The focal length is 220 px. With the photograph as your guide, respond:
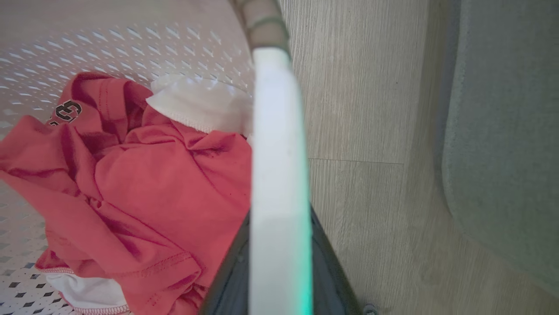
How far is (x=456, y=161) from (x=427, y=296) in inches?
11.09

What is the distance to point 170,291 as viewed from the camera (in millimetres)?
145

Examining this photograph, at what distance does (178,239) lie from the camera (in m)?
0.148

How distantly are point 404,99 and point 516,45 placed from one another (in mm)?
198

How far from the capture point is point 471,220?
16.2 cm

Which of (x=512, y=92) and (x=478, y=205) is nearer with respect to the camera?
(x=512, y=92)

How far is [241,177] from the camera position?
0.153 m

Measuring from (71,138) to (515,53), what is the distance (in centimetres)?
31.4

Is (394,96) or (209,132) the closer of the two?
(209,132)

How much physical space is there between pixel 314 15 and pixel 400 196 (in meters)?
0.315

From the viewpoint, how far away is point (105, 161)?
0.505 feet

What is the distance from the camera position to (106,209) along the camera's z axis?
14.4cm

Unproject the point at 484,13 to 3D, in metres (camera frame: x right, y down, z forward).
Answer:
(0.156, -0.107, 0.154)

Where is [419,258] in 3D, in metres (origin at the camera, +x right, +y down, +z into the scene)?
(0.221, 0.163, 0.330)

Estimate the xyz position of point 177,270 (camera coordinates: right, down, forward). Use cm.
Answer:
(-6.8, 7.6, 14.0)

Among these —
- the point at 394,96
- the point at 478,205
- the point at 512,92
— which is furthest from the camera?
the point at 394,96

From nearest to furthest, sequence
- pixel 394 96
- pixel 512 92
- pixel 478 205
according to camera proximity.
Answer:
pixel 512 92 → pixel 478 205 → pixel 394 96

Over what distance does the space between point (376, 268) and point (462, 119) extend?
26.7cm

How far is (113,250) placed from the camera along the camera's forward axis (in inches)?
5.32

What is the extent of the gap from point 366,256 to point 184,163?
0.318 meters

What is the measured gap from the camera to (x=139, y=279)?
0.132 m

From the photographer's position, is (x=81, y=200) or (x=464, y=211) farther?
(x=464, y=211)

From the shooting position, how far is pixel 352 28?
0.330m
